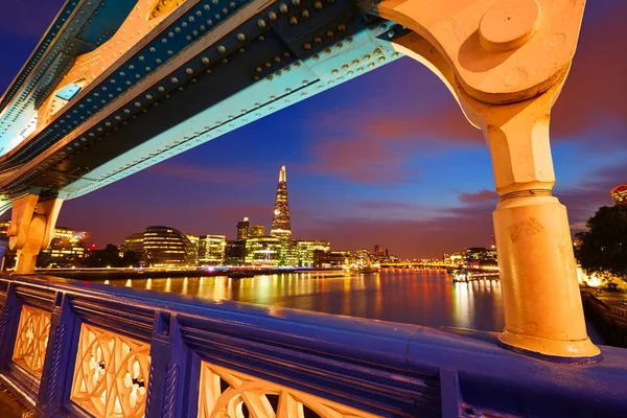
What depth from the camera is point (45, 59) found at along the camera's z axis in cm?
550

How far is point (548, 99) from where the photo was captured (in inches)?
45.5

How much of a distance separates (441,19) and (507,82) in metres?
0.49

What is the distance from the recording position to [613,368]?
0.74 metres

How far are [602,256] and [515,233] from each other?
36.4 m

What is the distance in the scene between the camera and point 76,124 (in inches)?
162

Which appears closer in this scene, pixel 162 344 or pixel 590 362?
pixel 590 362

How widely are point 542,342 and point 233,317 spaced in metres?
1.19

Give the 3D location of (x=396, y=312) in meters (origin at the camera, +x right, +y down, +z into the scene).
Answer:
(9.25, 11.57, 33.16)

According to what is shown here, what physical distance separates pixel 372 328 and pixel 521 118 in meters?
1.01

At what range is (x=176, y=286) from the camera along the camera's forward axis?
168 ft

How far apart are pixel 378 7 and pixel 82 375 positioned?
350 cm

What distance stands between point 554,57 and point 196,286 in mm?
58039

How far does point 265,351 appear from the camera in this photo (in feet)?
4.19

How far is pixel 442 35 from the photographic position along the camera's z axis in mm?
1383

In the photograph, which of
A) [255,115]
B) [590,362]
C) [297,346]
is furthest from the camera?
[255,115]

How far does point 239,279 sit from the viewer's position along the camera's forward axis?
75.5 m

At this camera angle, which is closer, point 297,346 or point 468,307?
point 297,346

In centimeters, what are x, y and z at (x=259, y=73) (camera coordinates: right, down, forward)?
(-44, -111, 245)

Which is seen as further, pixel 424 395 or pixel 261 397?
pixel 261 397

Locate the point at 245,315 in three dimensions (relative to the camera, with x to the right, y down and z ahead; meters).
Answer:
(-0.31, 0.48, 1.35)

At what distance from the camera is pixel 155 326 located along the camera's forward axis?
1.68 meters

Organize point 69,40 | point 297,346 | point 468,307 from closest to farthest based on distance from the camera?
point 297,346 < point 69,40 < point 468,307
